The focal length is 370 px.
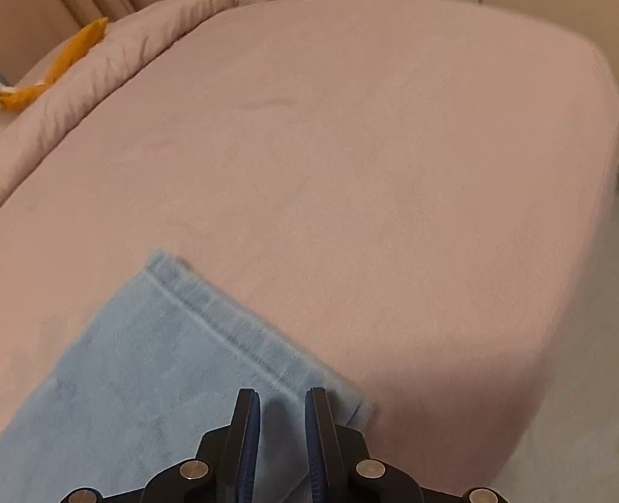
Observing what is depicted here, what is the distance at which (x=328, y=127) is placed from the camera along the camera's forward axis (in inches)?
9.28

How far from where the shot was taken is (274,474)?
0.117m

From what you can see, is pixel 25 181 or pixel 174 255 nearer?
pixel 174 255

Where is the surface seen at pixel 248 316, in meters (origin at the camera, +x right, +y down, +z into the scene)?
(-0.027, 0.029, 0.163)

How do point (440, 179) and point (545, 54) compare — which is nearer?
point (440, 179)

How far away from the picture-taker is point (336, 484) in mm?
67

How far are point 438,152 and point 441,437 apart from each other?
0.487 ft

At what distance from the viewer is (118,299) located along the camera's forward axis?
191 millimetres

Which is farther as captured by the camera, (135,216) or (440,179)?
(135,216)

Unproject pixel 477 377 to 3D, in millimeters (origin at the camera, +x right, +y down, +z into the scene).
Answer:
(64, 45, 124)

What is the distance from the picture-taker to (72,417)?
15.2 cm

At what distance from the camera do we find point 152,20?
1.812 ft

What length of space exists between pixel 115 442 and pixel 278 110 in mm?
244

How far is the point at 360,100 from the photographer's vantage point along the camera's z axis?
0.803 feet

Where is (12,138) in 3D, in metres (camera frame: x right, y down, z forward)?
(-0.502, -0.219, 0.469)

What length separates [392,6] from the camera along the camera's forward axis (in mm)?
352

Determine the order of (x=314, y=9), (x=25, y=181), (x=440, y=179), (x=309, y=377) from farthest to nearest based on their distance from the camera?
(x=25, y=181), (x=314, y=9), (x=440, y=179), (x=309, y=377)

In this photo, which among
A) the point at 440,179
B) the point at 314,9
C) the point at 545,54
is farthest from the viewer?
the point at 314,9

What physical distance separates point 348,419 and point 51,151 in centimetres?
61.9

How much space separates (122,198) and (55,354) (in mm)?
138

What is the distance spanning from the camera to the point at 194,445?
128 millimetres

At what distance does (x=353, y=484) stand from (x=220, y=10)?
76.3cm

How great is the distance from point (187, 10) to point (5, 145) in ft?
1.324
